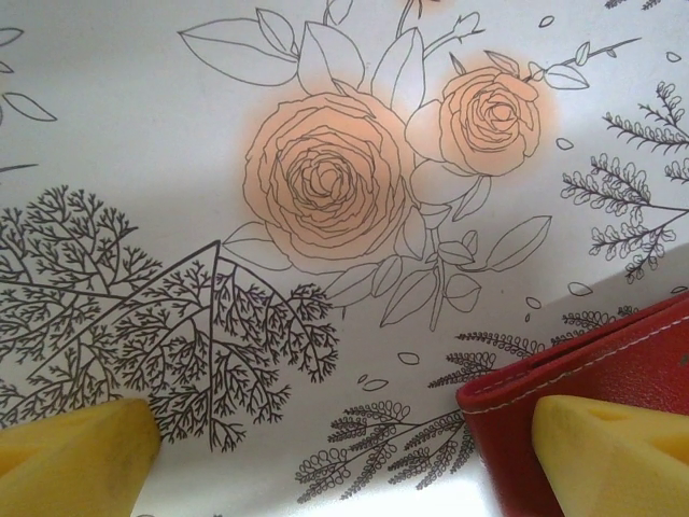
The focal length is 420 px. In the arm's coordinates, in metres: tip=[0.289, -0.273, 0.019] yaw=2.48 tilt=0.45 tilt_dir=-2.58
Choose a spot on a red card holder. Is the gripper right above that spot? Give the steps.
Red card holder: at (632, 361)
Spot straight below the gripper: (351, 402)
Offset right in the picture ≈ 0.063 m
Offset up in the picture ≈ 0.011 m
Picture right, in the arm's axes = (cos(yaw), sin(yaw)) = (cos(2.48), sin(2.48)) = (-0.789, 0.614)
Picture up, in the arm's axes = (-sin(yaw), cos(yaw)) = (-0.614, -0.789)
Move = offset right * picture right + offset up * picture up = 0.063 * (-0.789, 0.614) + 0.011 * (-0.614, -0.789) = (-0.056, 0.030) m
New position = tip + move = (0.289, -0.273) + (-0.056, 0.030) = (0.233, -0.243) m
Distance to move = sqrt((-0.056)^2 + 0.030^2) = 0.064 m
Lined up (within 0.02 m)? 0.064 >= 0.02, so no
